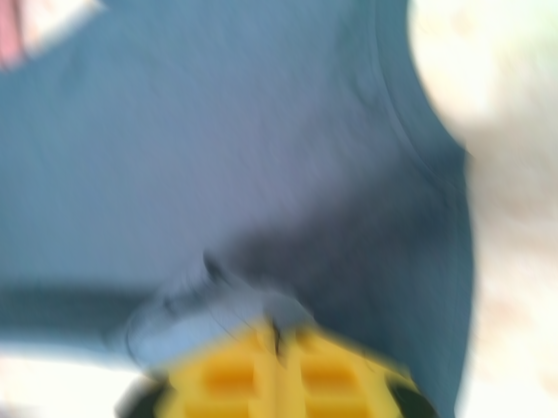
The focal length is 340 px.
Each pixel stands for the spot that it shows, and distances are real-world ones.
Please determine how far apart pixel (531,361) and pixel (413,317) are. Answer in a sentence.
In the real scene, pixel (531,361) and pixel (413,317) are separated by 5.8 centimeters, point to point.
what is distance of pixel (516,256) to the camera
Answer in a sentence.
Along the camera's viewing axis, pixel (516,256) is 17.8 centimeters out.
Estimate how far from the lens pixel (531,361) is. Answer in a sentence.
From where the picture was taken, pixel (531,361) is about 17.1 centimeters away.
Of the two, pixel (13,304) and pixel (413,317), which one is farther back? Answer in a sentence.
Of pixel (13,304) and pixel (413,317), the one farther from the camera is pixel (13,304).
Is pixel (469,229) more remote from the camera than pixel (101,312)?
no
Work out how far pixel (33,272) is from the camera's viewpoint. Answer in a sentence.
Pixel (33,272) sits 42.6 centimeters from the camera.
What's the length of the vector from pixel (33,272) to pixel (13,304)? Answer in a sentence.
The vector from pixel (33,272) to pixel (13,304) has a length of 4.2 centimeters.
